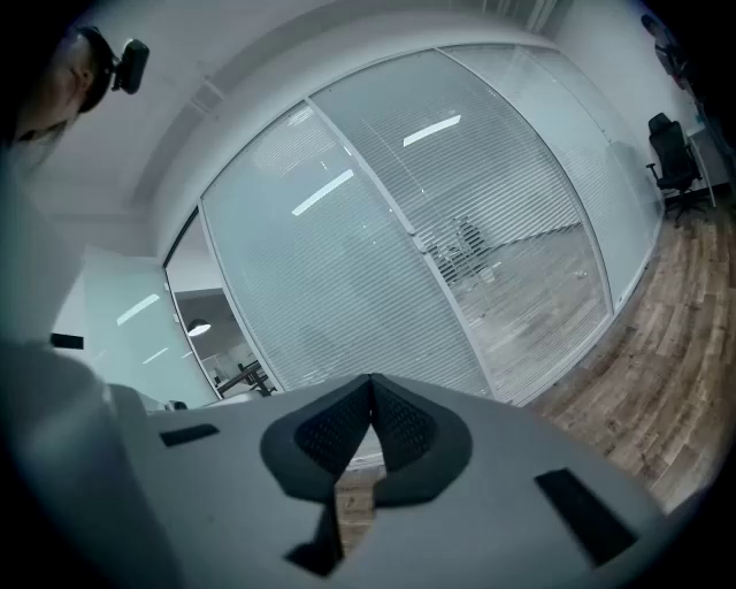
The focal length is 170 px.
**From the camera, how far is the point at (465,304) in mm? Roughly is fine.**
Approximately 798 millimetres

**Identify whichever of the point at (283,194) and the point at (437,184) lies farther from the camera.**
The point at (283,194)

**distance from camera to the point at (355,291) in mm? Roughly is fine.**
Approximately 901 millimetres

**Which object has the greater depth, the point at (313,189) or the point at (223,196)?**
The point at (223,196)

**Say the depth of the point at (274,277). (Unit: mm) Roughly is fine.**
Approximately 988 millimetres

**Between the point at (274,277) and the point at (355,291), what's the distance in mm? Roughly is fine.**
Approximately 528 millimetres

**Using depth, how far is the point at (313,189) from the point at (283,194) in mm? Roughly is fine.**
Approximately 212 millimetres

